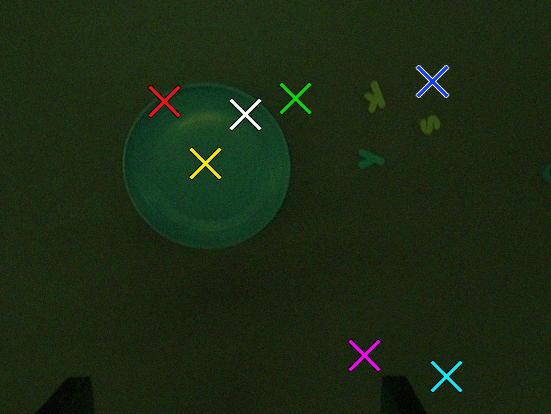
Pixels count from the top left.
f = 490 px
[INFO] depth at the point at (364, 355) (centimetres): 67.2
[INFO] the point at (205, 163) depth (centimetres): 59.5
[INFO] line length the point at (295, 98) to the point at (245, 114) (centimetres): 6.5
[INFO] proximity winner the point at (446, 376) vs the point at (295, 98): point at (295, 98)
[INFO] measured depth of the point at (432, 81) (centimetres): 59.8
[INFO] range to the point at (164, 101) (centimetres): 56.4
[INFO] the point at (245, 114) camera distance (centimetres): 58.2
